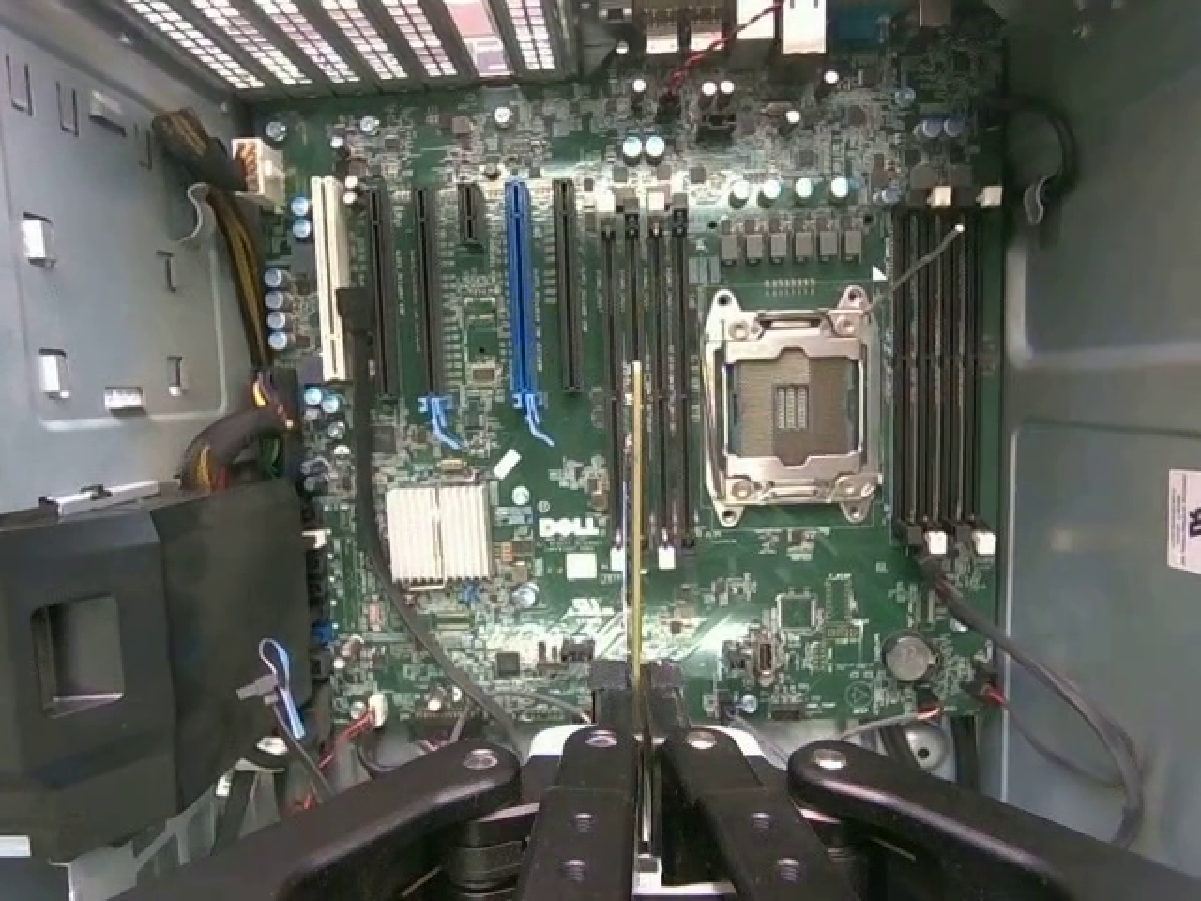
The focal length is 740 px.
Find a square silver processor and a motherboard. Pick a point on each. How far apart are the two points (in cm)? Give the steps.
Square silver processor: pixel (790, 374), depth ≈ 32.1 cm
Motherboard: pixel (685, 361), depth ≈ 32.3 cm
Offset across the image ≈ 4.6 cm
Depth offset = 32.3 − 32.1 = 0.2 cm
Distance = √(offset across the image² + depth offset²) = √(4.6² + 0.2²) = 4.6 cm
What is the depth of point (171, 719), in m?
0.23
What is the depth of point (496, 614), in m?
0.34
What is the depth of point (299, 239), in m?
0.32
